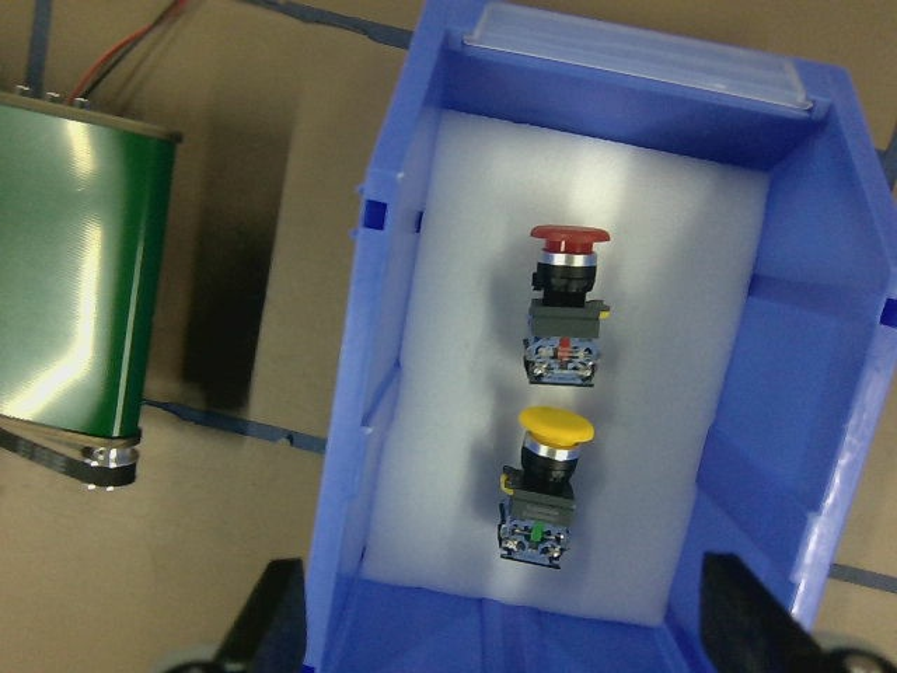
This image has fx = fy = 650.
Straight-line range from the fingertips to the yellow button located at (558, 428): 17.4cm.
